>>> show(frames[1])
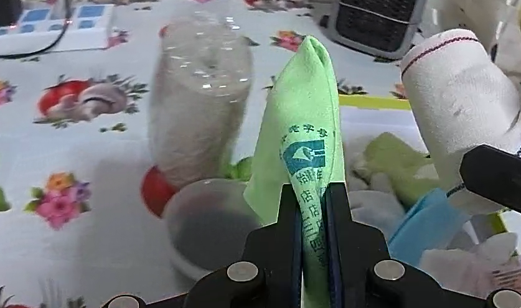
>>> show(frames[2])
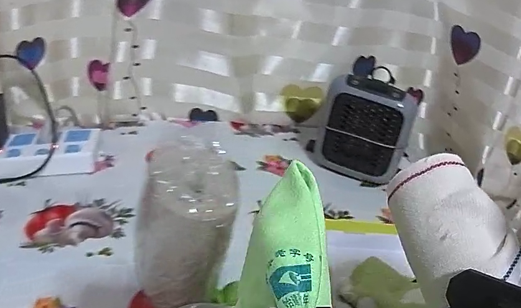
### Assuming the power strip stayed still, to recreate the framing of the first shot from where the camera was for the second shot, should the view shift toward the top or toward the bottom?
Toward the bottom.

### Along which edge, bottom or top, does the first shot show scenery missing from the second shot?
Bottom.

